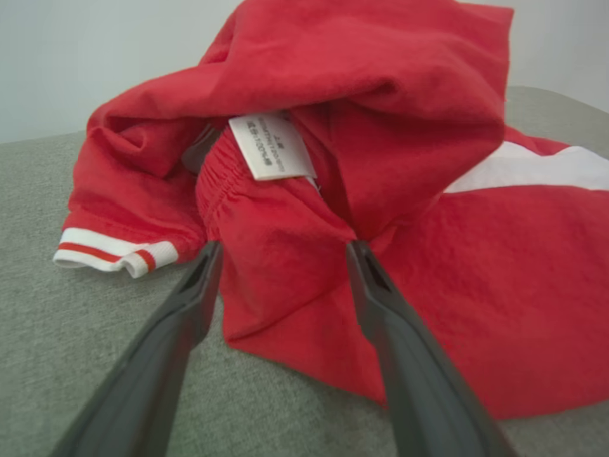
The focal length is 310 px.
Which of the point at (431, 271) and the point at (45, 410) is at the greater distance from the camera?
the point at (431, 271)
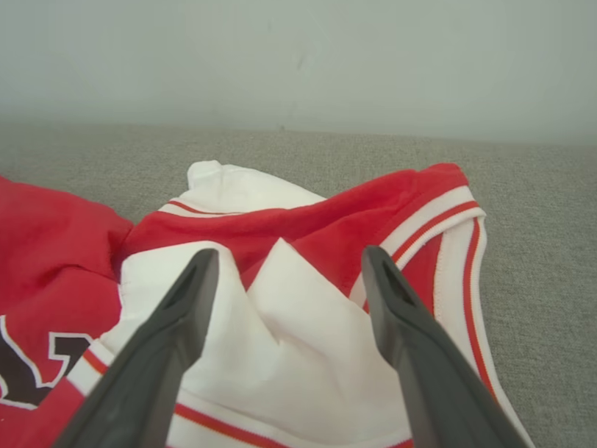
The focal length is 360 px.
Which of the point at (201, 131) and the point at (492, 335) is at the greater distance from the camera?
the point at (201, 131)
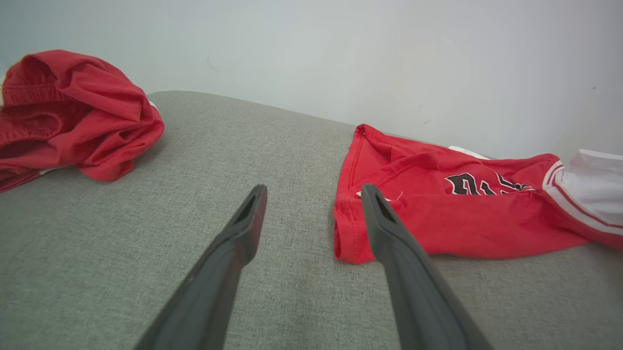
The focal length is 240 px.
Which of the point at (430, 135) and the point at (256, 160) is at the greater distance from the camera?
the point at (430, 135)
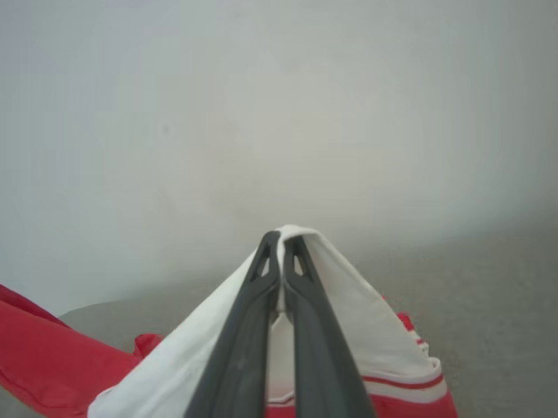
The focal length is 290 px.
Which of the point at (345, 168) and the point at (557, 216) is at the greater distance from the camera?
the point at (345, 168)
